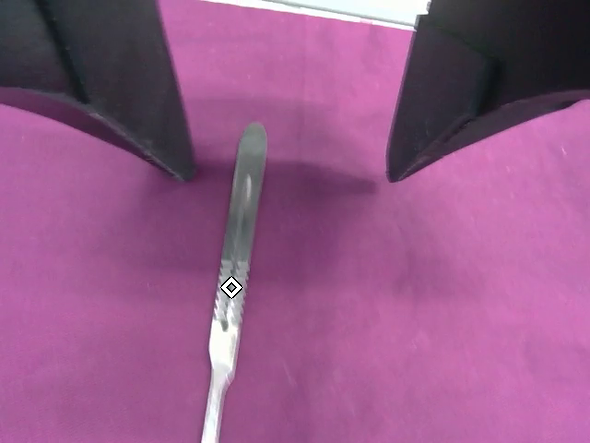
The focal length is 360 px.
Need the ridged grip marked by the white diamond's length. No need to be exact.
24 mm
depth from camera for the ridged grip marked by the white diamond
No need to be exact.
126 mm
